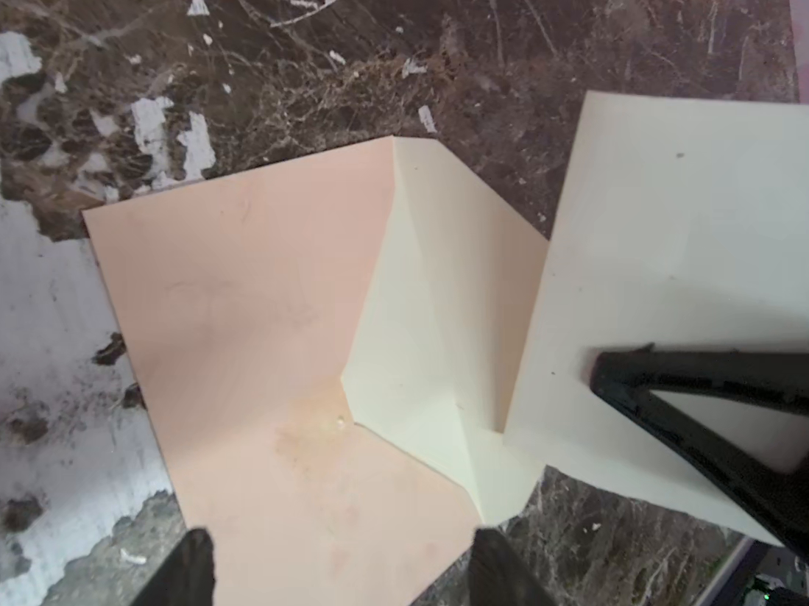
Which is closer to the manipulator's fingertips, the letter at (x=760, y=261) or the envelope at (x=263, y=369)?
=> the envelope
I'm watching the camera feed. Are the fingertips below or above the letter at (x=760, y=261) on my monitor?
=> below
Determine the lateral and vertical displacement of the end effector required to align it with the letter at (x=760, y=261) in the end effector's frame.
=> right by 4.3 inches, then up by 1.3 inches
